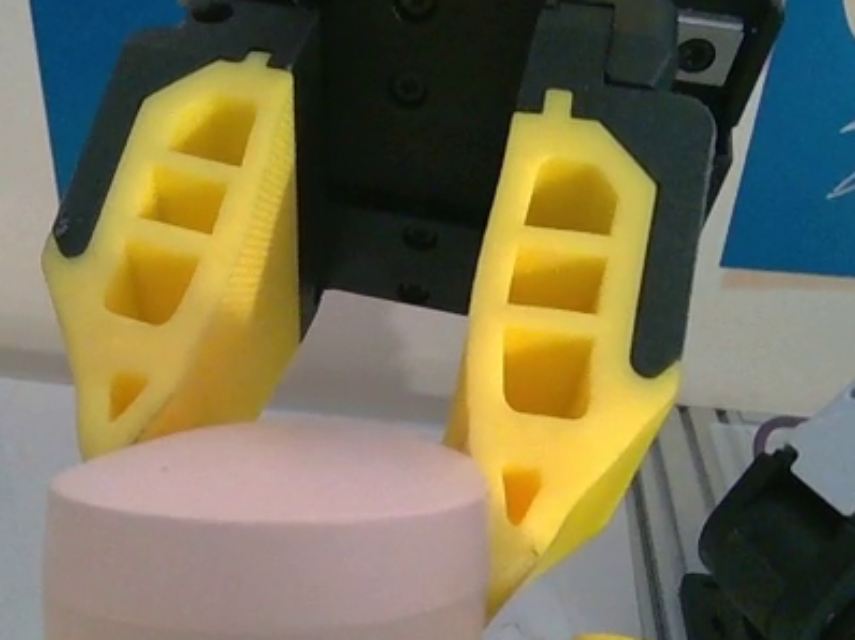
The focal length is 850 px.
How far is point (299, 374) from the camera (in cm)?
76.6
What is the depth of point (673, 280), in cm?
10.1
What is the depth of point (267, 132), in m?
0.113
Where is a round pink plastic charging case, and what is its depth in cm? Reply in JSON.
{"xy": [265, 591], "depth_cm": 5.8}
